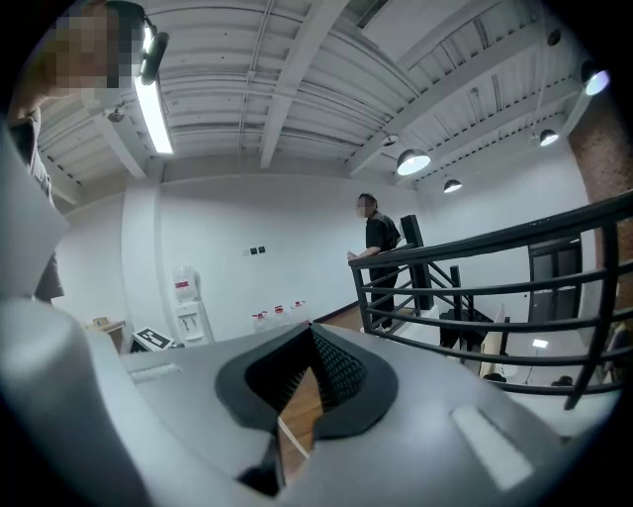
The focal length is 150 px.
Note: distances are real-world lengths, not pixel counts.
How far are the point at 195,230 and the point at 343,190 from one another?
9.153ft

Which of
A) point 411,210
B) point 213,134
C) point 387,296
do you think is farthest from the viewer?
point 411,210

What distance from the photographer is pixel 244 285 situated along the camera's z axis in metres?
1.99

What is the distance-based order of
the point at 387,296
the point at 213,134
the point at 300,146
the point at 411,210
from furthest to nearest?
the point at 411,210 > the point at 300,146 > the point at 213,134 > the point at 387,296

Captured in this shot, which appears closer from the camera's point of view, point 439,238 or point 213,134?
point 213,134

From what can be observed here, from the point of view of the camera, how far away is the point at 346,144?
8.048 feet

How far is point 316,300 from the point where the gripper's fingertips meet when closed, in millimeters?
2459

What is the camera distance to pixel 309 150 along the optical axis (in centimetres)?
246.5

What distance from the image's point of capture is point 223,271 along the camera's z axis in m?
1.89

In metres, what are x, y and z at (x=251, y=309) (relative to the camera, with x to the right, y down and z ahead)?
(-0.887, 0.880, 1.978)

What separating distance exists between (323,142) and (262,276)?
8.120ft

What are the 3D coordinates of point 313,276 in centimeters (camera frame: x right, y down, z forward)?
(-0.3, 47.0, 245.2)

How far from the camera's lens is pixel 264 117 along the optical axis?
156.2 centimetres

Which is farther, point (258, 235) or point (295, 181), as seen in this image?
point (295, 181)

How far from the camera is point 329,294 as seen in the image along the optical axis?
8.332ft

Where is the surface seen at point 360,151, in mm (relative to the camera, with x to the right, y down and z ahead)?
(963, -1984, 2645)

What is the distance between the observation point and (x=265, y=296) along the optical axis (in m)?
2.09

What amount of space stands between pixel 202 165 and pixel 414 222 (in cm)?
314.7

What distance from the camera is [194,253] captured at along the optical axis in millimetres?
1744

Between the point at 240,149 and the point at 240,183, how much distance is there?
1.834 feet

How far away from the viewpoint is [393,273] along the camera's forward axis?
1346 millimetres

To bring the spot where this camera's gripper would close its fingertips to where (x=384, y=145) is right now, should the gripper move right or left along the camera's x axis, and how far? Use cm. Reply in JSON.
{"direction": "right", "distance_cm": 106.4}

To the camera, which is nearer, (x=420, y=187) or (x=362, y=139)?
(x=362, y=139)

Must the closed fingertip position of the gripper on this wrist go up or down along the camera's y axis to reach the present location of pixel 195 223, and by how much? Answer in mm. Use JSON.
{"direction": "up", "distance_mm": 413}

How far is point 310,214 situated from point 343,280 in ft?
4.45

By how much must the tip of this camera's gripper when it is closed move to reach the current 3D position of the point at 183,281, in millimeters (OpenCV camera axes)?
(-1559, 349, 1339)

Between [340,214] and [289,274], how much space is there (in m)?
1.54
